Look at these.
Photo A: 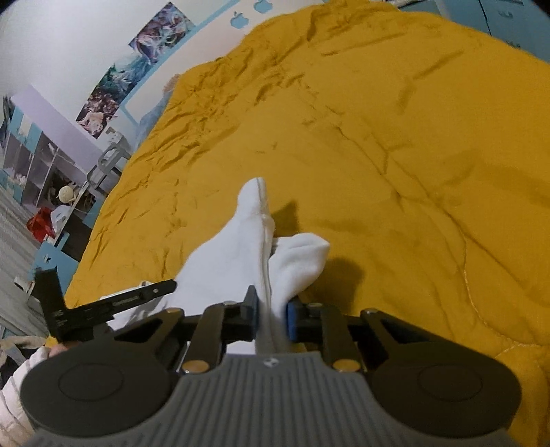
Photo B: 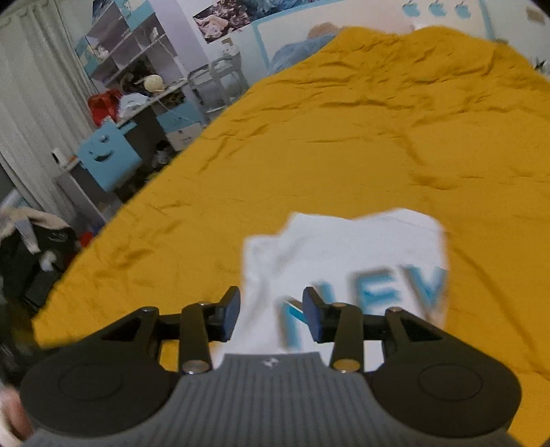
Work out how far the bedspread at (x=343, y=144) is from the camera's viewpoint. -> around 23.0 inches
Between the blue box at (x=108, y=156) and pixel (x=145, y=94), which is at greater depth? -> pixel (x=145, y=94)
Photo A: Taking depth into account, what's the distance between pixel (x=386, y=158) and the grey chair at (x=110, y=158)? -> around 75.8 inches
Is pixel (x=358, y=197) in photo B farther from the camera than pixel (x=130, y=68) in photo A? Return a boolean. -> false
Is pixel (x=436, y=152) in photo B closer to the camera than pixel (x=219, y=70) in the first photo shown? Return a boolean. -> true
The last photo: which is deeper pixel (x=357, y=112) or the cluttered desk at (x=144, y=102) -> the cluttered desk at (x=144, y=102)
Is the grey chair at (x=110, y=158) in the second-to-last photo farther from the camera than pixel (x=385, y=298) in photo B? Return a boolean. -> true
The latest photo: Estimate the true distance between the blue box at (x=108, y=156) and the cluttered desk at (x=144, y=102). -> around 23.5 inches
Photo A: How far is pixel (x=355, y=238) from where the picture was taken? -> around 6.9 inches
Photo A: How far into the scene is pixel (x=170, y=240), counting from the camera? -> around 15.4 inches
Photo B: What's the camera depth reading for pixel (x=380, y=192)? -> around 16.6 inches
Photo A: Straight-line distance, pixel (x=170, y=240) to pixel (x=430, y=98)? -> around 16.1 inches
